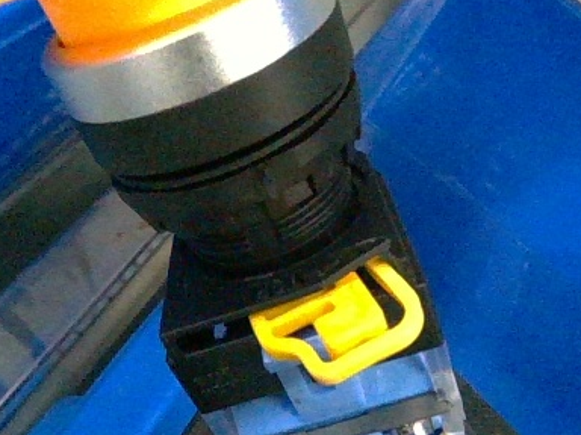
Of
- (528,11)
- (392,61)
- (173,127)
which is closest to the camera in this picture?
(173,127)

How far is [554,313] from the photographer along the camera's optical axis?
19.38 inches

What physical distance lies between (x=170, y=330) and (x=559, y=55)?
39.3 centimetres

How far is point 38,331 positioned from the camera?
11.50 inches

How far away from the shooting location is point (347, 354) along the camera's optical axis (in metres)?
0.066

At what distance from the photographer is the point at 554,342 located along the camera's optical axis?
47.9 centimetres

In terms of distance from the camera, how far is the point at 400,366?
7.2 centimetres

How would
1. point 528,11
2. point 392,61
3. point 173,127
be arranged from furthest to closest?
1. point 528,11
2. point 392,61
3. point 173,127

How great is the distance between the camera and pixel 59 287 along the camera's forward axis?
309mm

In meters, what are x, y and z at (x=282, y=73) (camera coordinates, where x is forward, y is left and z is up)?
(0.062, 0.001, 0.015)

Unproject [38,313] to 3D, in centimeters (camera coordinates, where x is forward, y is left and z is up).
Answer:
(29.7, 12.6, -4.8)

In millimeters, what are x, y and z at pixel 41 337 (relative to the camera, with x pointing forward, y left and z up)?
(292, 122, -59)

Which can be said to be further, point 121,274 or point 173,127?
point 121,274

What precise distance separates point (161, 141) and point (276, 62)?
0.046 feet

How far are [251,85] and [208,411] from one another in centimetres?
4.0

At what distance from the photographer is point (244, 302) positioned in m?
0.068

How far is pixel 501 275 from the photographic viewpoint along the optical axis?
19.09 inches

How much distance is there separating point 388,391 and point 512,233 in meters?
0.464

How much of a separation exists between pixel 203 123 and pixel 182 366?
2.9 centimetres

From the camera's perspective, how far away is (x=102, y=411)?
0.144 metres

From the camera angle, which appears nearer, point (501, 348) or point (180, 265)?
point (180, 265)

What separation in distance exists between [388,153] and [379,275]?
1.401 ft

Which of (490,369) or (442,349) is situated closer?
(442,349)
